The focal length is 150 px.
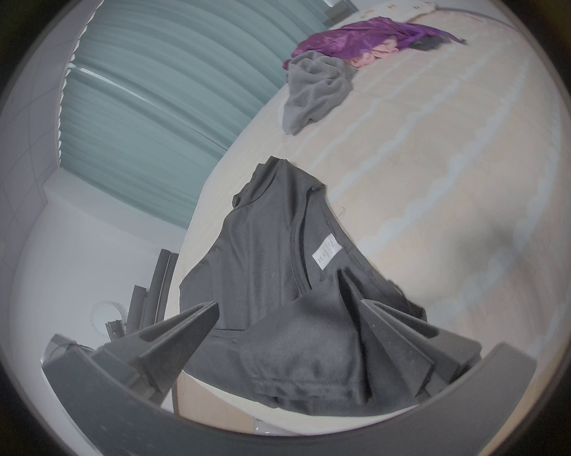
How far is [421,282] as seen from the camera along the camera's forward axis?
8.6cm

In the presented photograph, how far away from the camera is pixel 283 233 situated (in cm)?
20.8

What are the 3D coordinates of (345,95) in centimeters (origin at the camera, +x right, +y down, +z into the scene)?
(11.9, -26.3, 23.6)

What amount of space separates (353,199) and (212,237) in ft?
1.402

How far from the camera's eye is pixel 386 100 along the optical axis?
161 mm

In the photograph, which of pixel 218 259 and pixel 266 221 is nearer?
pixel 266 221

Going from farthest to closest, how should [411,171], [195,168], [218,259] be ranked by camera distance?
[195,168] → [218,259] → [411,171]

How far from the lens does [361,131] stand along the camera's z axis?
7.07 inches

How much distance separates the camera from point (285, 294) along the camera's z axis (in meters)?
0.165

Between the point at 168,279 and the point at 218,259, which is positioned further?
the point at 168,279

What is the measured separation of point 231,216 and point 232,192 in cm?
18.4

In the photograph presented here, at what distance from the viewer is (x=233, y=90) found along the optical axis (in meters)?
1.026

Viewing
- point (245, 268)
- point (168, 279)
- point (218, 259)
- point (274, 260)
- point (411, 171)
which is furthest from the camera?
point (168, 279)

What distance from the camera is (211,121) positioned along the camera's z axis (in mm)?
1202

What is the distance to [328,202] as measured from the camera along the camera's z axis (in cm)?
18.0

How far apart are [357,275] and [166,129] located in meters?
1.938

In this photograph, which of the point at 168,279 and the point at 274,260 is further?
the point at 168,279

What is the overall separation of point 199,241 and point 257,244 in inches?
17.36

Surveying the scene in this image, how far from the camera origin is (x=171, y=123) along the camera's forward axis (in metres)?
1.118

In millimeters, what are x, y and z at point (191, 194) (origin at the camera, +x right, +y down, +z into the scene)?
(-1277, -455, 1868)

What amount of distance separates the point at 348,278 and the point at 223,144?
1715mm

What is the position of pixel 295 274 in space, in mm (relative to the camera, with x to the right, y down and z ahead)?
(12, 52, 168)

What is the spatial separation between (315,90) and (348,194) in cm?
22.5
